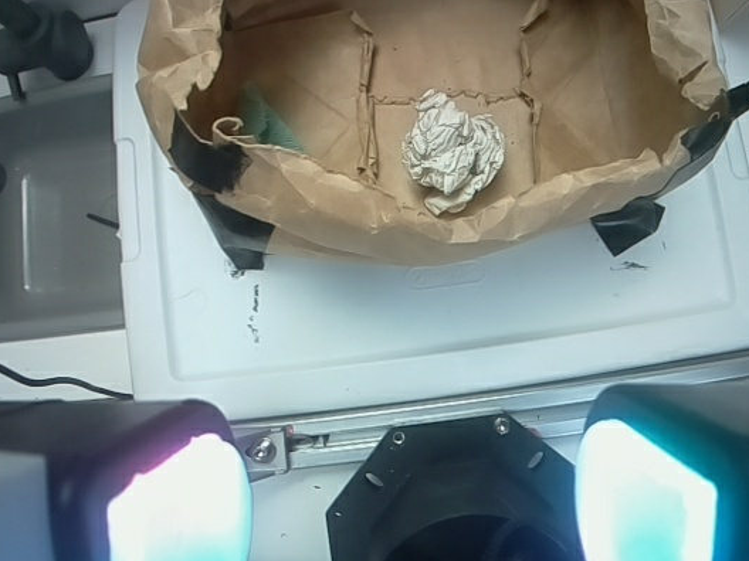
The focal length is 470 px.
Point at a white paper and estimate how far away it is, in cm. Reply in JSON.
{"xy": [456, 152], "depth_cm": 26.7}
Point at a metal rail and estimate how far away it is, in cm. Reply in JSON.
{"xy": [558, 407], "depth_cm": 28.8}
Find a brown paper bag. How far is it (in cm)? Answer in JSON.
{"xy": [178, 44], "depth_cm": 19.9}
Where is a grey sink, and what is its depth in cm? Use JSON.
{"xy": [33, 217], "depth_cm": 39.2}
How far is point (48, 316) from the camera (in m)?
0.381
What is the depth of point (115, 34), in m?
0.332
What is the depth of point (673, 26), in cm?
19.3
